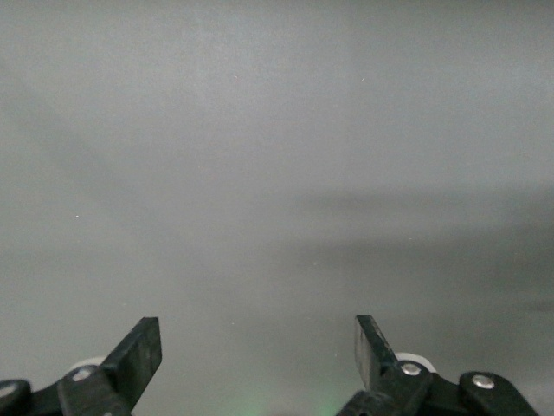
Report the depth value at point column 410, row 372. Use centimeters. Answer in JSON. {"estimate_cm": 10.3}
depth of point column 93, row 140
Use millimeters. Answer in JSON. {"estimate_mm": 506}
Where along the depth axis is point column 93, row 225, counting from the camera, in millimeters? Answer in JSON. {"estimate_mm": 544}
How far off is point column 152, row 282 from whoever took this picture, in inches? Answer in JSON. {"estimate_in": 22.4}
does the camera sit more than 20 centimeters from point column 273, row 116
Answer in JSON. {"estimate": true}
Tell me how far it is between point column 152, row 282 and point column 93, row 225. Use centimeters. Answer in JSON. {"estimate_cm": 13.4}
